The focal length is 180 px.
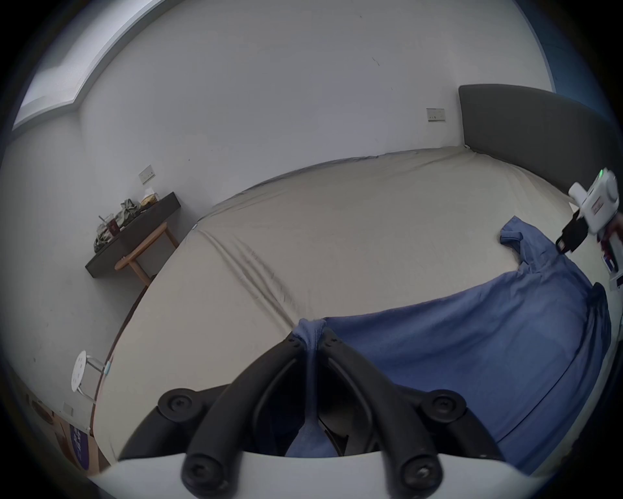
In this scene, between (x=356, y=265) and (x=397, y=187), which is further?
(x=397, y=187)

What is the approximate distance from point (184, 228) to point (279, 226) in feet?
3.936

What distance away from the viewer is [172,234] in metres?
0.968

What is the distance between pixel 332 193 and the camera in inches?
27.79

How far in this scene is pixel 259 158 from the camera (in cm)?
106.4

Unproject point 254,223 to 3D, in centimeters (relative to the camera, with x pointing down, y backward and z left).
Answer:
(-10.0, -67.4, 21.7)

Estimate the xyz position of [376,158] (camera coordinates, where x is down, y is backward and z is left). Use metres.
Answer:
(-0.566, -1.008, -0.401)

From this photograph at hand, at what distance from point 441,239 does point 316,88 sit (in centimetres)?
108.6

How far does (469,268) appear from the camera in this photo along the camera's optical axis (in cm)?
26.3

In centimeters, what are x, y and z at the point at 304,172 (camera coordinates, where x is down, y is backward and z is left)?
(-49.2, -110.9, 4.7)

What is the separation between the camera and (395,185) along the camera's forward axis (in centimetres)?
62.4

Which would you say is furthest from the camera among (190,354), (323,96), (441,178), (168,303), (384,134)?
(384,134)

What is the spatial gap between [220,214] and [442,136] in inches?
64.08

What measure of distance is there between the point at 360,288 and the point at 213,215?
991 mm

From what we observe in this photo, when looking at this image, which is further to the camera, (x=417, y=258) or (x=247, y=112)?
(x=247, y=112)

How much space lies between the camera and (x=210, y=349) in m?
0.287

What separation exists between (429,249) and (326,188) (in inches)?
20.96

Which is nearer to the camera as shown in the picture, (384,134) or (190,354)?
(190,354)

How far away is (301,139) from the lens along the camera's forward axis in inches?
39.93

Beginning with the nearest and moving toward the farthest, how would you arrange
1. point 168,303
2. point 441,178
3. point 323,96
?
point 168,303 → point 441,178 → point 323,96

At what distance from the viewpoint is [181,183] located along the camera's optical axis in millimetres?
1086

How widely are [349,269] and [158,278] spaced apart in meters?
0.750

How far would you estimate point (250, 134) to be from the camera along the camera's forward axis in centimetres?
96.6
